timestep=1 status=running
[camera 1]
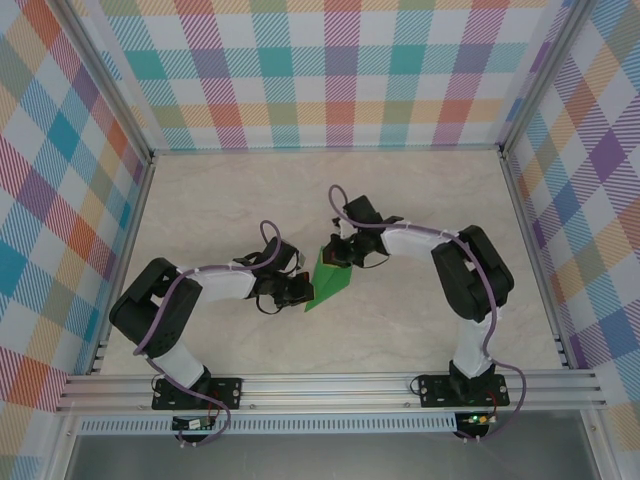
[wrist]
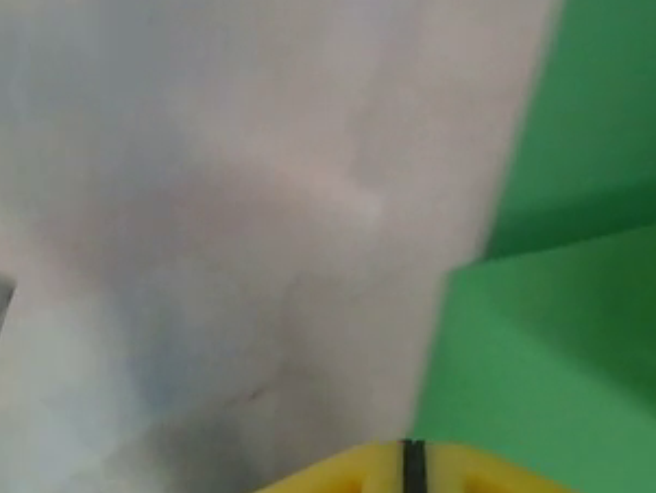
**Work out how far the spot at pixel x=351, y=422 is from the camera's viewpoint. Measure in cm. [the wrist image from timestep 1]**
About 17.1 cm from the camera.

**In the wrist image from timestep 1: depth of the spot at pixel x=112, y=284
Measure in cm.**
Roughly 23.0 cm from the viewpoint.

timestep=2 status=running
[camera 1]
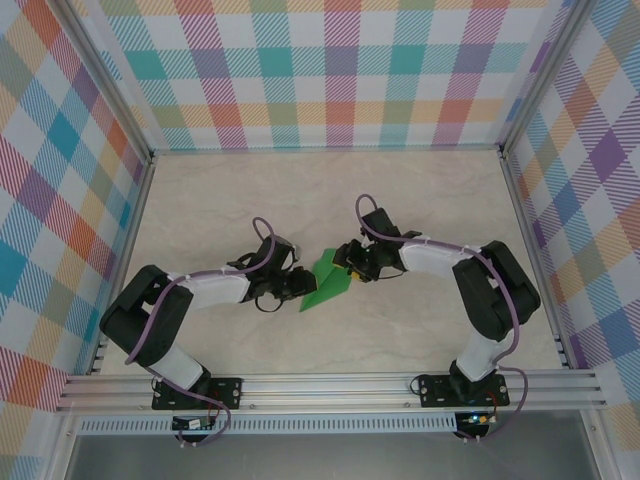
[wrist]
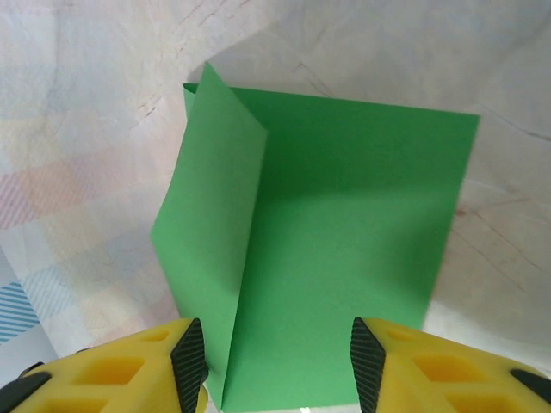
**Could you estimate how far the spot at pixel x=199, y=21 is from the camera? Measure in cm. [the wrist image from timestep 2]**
The depth is 11.3 cm.

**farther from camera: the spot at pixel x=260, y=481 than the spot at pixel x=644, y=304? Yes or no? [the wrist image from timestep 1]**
Yes

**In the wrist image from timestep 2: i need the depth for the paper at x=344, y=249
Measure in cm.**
10.7 cm or so.

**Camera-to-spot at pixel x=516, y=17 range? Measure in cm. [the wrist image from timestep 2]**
6.5 cm.

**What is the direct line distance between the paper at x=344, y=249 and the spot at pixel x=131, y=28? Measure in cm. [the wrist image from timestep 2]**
12.1 cm or so.

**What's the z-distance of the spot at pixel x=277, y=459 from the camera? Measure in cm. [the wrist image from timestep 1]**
I'd say 19.6 cm.

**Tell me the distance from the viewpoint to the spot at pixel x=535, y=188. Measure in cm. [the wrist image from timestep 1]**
Roughly 12.0 cm from the viewpoint.

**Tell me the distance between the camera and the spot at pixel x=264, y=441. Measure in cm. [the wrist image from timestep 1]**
Depth: 19.7 cm.

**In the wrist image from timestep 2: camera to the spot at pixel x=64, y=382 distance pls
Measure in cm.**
6.1 cm from the camera.

